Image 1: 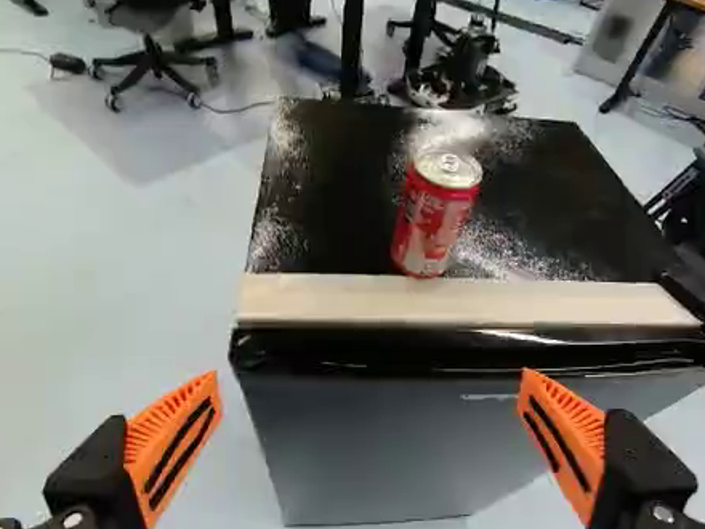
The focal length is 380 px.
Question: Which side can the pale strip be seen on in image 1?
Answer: Right.

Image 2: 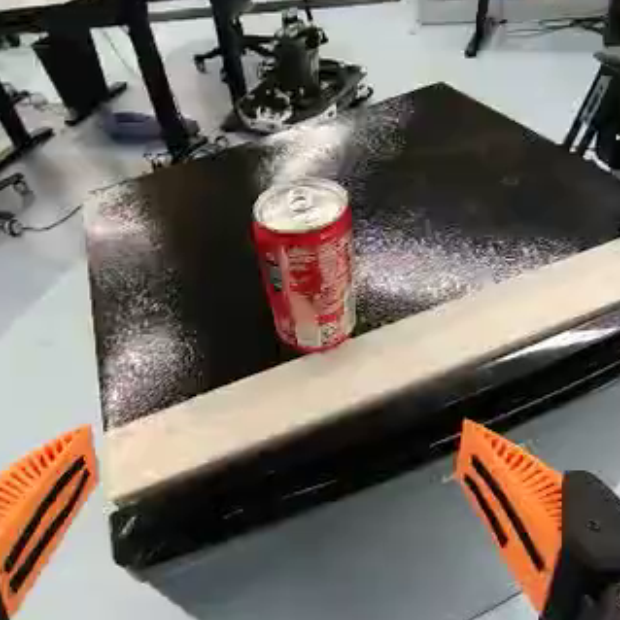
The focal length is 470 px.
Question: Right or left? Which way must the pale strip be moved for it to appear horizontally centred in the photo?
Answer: Right.

